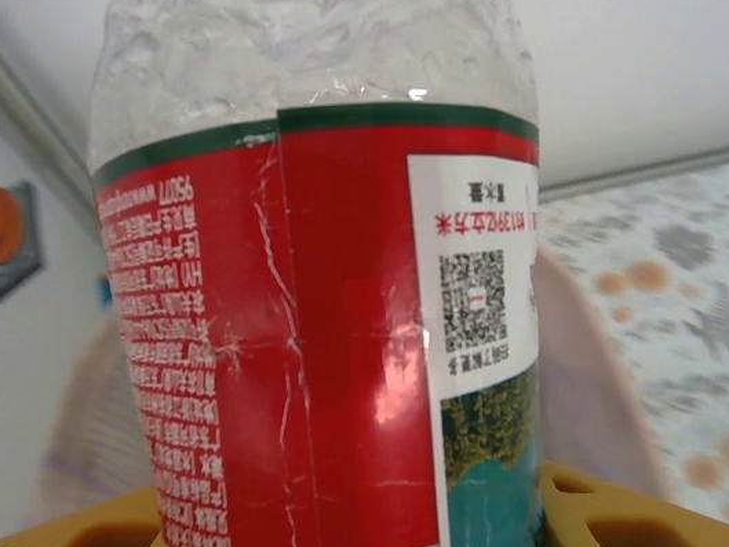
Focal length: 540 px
(1) Depth of the spot at (22, 265) from the viewer?
Options: 17.7cm | 44.6cm | 11.1cm | 28.1cm
Solution: 44.6cm
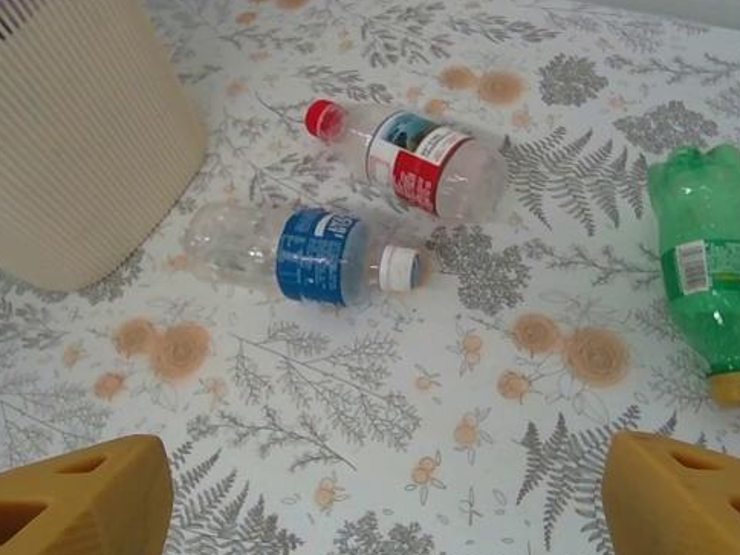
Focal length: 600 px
(2) Depth of the spot at (162, 393) from the viewer?
Options: 12.3cm | 43.4cm | 23.1cm | 6.5cm
Solution: 43.4cm
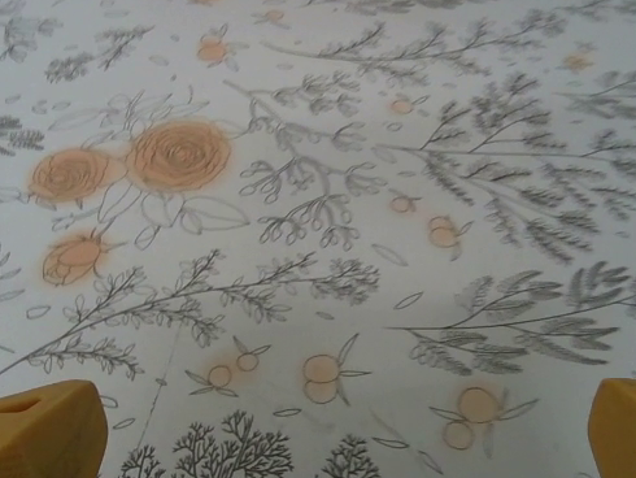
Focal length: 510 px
(3) Depth of the spot at (380, 437) from the viewer?
Options: 14.6cm | 7.0cm
Solution: 14.6cm
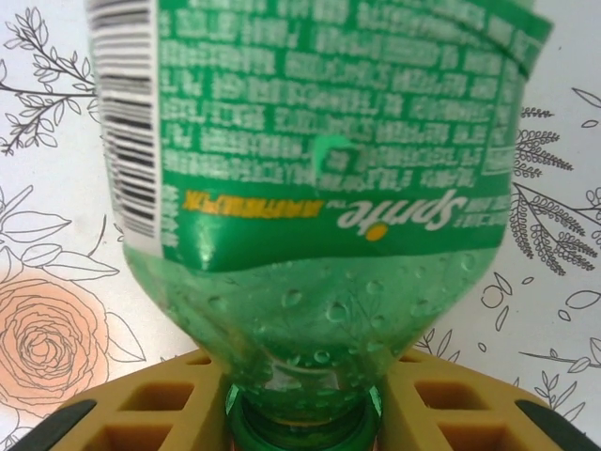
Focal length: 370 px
(4) Depth of the spot at (412, 381) from the viewer?
Options: 7.0cm | 3.8cm | 2.1cm
Solution: 7.0cm
